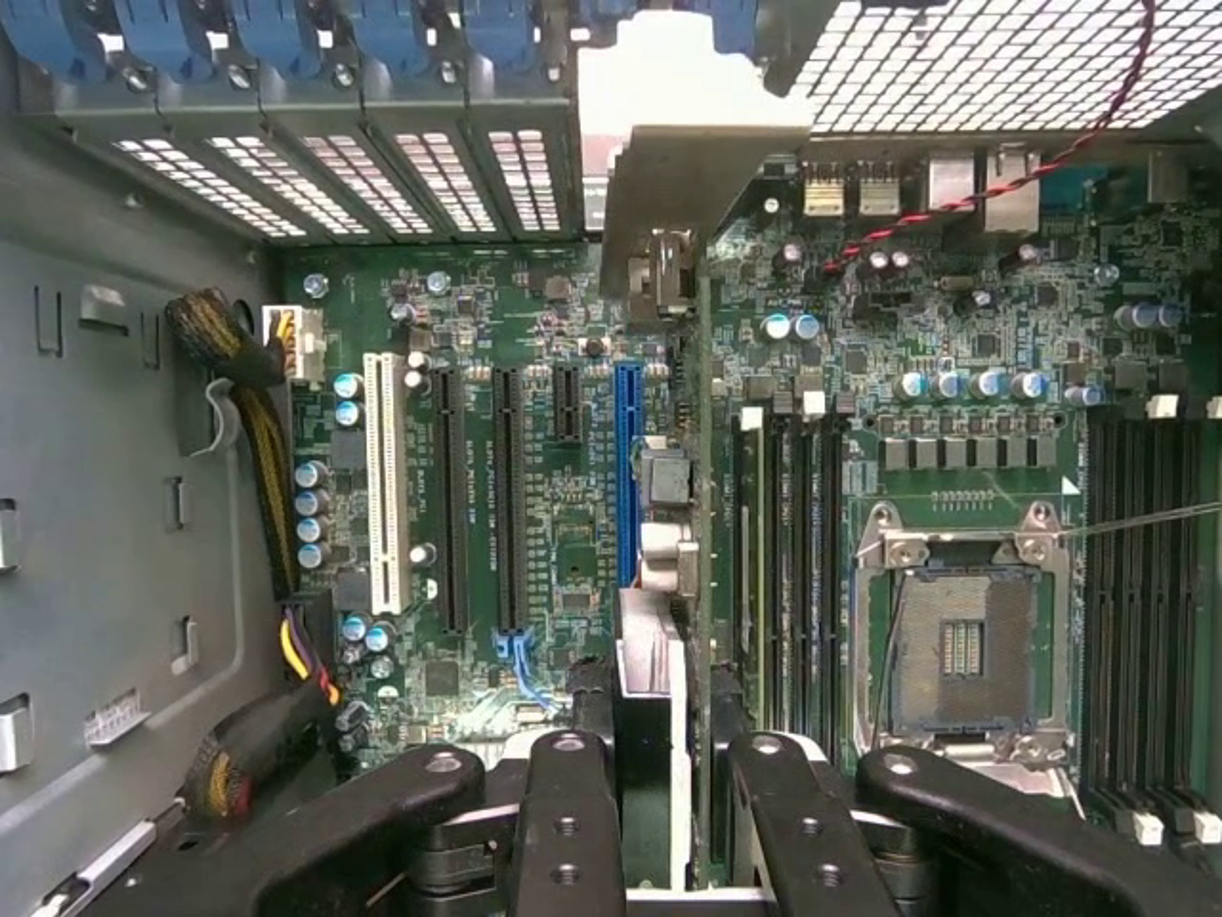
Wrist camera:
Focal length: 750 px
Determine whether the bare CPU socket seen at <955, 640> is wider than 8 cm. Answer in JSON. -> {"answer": false}
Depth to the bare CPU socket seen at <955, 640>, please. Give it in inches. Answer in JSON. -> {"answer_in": 10.3}
